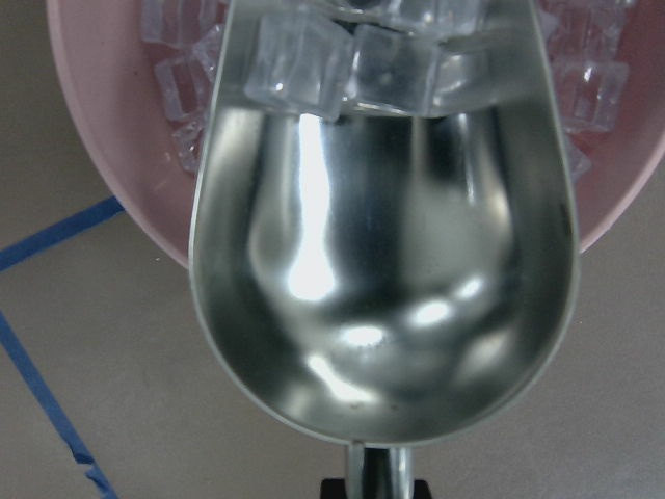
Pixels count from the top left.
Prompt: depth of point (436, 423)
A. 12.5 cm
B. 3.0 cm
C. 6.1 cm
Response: A

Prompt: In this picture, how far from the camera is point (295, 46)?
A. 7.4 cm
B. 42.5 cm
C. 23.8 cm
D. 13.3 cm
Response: D

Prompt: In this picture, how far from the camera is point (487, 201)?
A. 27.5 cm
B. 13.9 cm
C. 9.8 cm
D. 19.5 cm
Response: B

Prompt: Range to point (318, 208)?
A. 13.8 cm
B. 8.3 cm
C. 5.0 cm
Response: A

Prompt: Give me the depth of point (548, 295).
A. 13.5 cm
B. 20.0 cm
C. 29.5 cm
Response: A

